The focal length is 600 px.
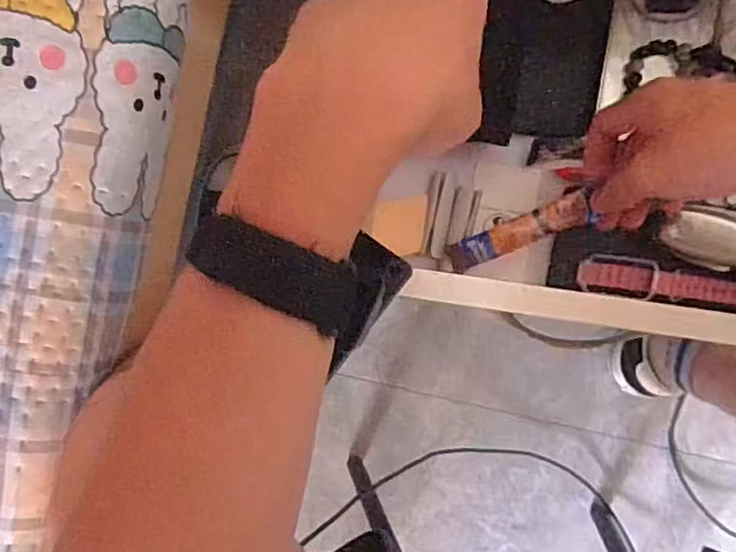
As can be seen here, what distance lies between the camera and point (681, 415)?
0.859 meters

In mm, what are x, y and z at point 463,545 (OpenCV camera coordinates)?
(121, 365, 837)

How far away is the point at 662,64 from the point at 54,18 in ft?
1.409

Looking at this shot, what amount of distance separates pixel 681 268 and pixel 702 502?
20.67 inches

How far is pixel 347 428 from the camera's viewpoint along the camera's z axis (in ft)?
2.695

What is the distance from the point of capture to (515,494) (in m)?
0.845

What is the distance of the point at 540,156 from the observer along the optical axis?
48.2cm

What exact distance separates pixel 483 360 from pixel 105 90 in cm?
62.5

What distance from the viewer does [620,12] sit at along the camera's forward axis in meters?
0.484

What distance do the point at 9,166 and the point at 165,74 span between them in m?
0.110

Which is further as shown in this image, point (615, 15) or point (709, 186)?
point (615, 15)

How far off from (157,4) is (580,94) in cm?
31.5

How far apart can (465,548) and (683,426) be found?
1.072ft

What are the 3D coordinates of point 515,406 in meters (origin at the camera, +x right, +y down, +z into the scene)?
(0.188, 0.174, 0.839)

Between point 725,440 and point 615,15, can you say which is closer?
point 615,15

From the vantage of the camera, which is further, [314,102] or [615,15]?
[615,15]

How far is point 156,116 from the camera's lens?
36.5 cm

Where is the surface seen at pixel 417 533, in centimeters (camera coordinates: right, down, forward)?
(6.1, 34.8, 82.7)

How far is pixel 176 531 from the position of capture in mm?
188

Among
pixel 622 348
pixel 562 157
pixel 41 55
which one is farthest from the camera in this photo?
pixel 622 348

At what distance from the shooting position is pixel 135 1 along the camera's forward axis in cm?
33.5

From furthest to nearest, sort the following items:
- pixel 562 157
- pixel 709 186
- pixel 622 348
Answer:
pixel 622 348
pixel 562 157
pixel 709 186

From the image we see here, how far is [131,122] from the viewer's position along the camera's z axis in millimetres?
345
